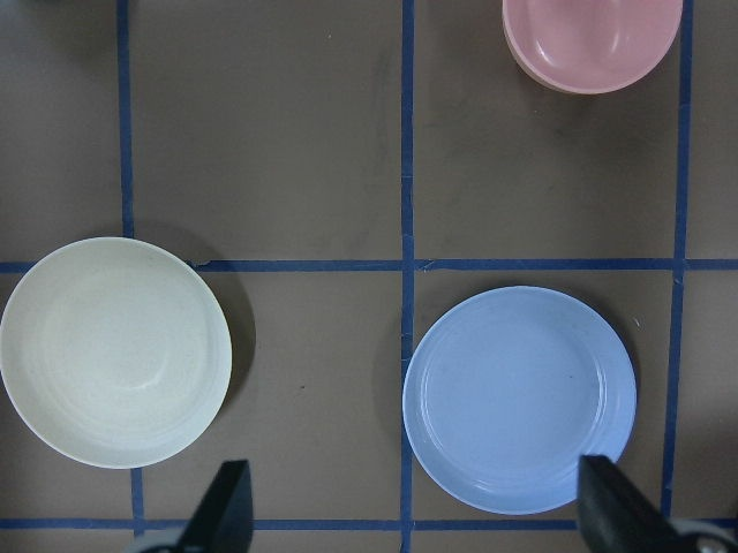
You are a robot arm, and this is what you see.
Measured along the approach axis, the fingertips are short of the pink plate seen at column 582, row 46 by 32.1 cm.
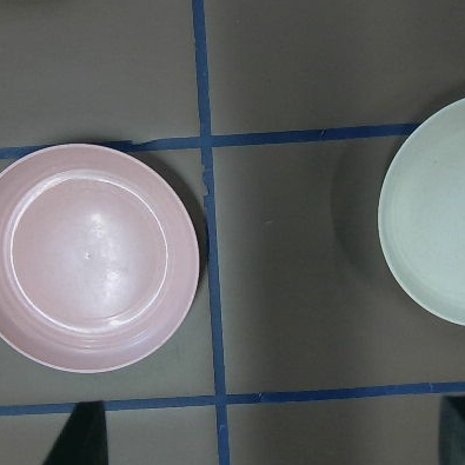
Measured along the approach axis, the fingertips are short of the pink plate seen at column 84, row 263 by 33.0 cm.
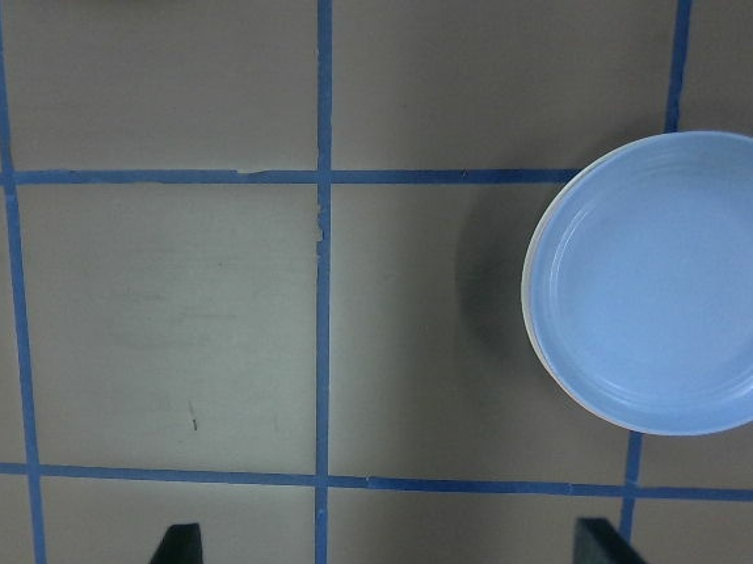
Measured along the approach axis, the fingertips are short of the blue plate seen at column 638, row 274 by 28.4 cm.
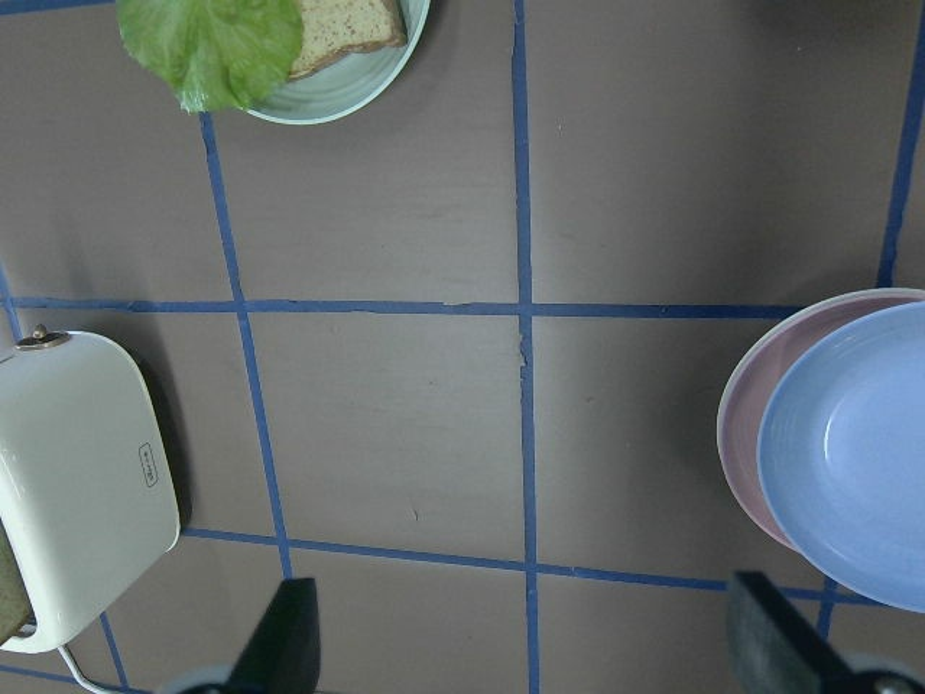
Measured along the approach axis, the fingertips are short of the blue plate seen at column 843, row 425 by 31.7 cm.
